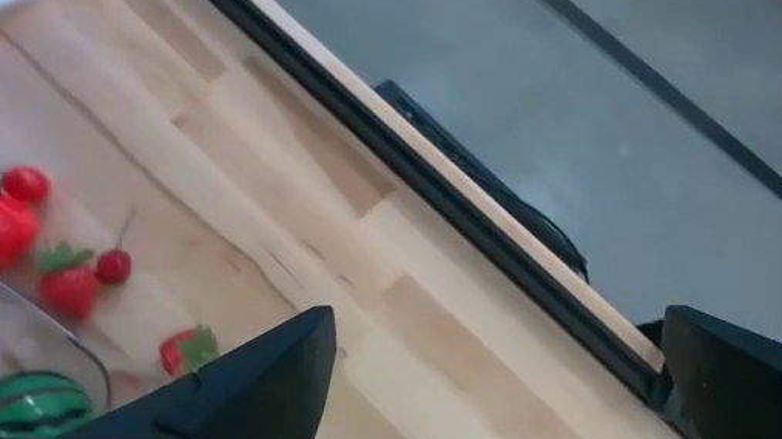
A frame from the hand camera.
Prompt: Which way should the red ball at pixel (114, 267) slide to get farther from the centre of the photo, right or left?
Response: left

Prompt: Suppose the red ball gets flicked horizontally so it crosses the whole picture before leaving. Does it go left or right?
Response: right

